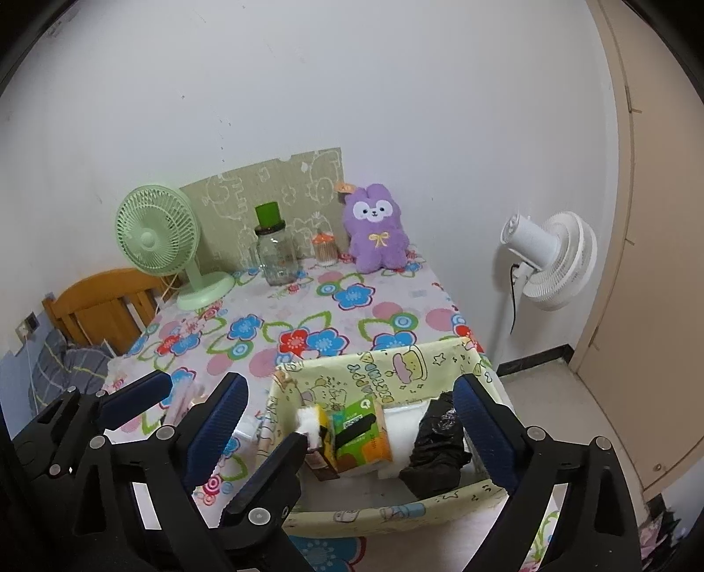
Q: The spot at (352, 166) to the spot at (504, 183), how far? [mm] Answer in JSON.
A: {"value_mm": 443}
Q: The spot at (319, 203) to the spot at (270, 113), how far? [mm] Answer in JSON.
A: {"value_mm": 273}
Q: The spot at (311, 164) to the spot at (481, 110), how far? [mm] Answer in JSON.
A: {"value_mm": 487}
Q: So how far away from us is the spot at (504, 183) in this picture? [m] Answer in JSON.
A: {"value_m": 0.641}
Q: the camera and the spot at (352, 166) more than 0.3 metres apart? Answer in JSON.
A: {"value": true}
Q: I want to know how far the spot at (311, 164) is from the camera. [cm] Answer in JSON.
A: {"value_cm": 60.7}
